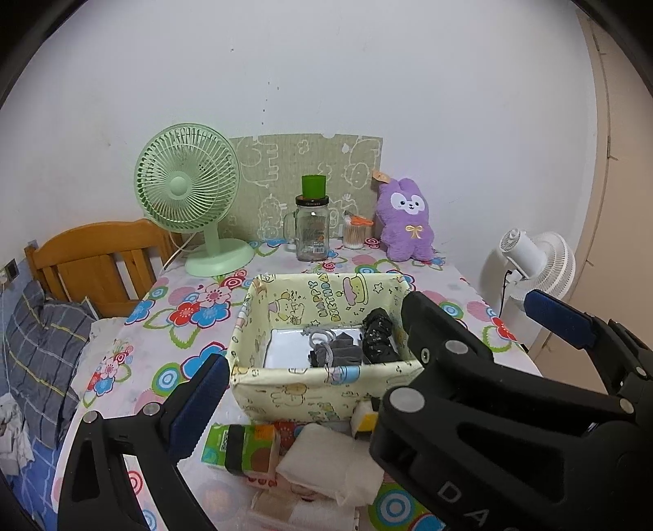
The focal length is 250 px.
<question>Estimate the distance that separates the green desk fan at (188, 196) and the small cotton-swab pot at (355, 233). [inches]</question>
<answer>roughly 15.4in</answer>
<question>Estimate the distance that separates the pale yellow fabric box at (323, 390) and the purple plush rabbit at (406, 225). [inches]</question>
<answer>roughly 18.1in</answer>
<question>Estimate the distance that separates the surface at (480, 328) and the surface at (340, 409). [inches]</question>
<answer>roughly 11.7in</answer>
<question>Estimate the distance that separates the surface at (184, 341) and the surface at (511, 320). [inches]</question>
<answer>roughly 51.2in</answer>
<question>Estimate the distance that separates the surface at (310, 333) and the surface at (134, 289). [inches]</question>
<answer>roughly 28.9in</answer>
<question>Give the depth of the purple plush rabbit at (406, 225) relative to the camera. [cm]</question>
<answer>roughly 55.6cm</answer>
